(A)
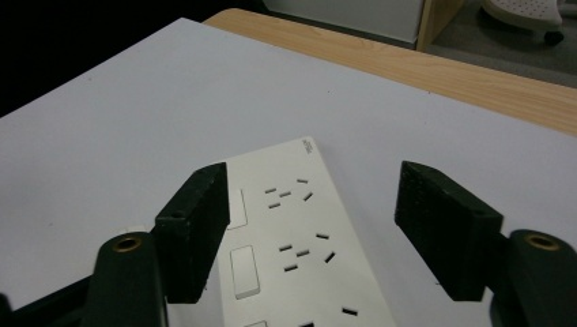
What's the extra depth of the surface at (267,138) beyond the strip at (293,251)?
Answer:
Estimated 9.9 cm.
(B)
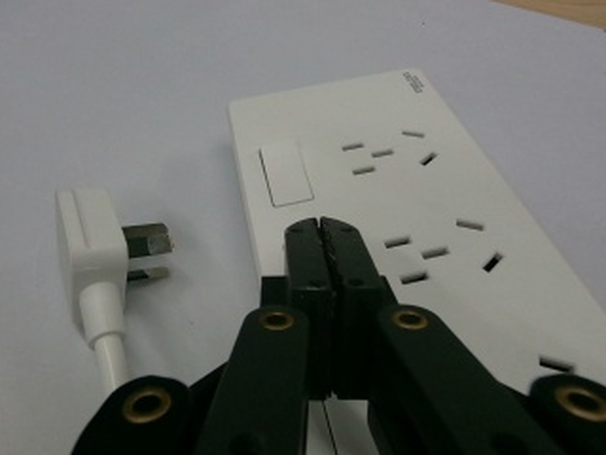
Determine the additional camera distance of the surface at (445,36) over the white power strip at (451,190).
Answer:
Something like 10.5 cm.
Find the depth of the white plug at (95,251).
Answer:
It's 11.4 cm away.
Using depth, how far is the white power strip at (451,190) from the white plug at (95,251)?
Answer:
That's roughly 11.0 cm.
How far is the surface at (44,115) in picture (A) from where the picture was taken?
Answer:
I'd estimate 34.8 cm.
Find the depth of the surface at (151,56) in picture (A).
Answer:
The surface at (151,56) in picture (A) sits about 40.6 cm away.
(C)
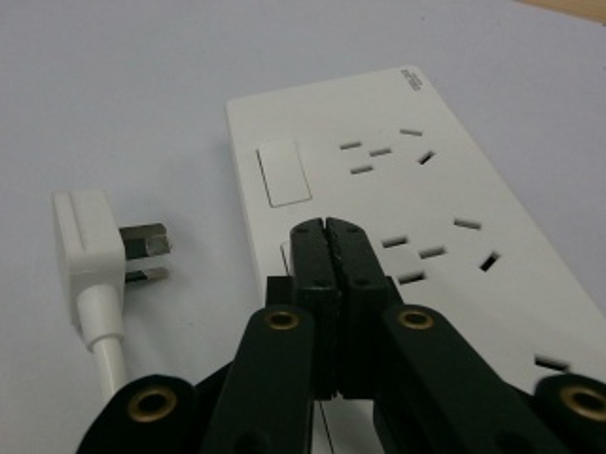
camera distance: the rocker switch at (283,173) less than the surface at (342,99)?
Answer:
yes
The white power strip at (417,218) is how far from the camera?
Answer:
12.8 cm.
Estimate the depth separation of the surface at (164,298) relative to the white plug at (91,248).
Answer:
Estimated 2.8 cm.
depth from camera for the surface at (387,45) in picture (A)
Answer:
38.3 cm from the camera.
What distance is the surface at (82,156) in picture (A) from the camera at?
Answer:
The depth is 29.2 cm.
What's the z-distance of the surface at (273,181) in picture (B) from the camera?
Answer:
The depth is 13.9 cm.
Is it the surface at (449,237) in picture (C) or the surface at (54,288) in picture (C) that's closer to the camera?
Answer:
The surface at (449,237) in picture (C) is closer.
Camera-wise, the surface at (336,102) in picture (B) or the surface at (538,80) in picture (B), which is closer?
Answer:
The surface at (336,102) in picture (B), by the look of it.
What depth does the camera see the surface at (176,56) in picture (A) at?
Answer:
About 39.7 cm.
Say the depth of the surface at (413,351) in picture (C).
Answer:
6.4 cm.
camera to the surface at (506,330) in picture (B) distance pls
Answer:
I'd say 10.5 cm.
